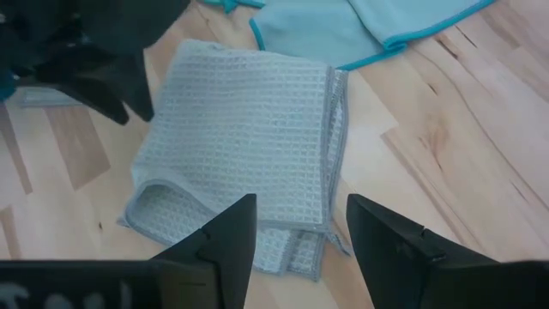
<question>is the gripper right of the cloth at pixel column 246, row 136
(Y/N)</question>
<answer>Y</answer>
<question>How far is the fingertip position from the blue towel at pixel column 347, row 33?</question>
<answer>23 cm</answer>
<question>tcp to the cloth at pixel column 246, row 136 along the approach axis, how far</question>
<answer>15 cm</answer>
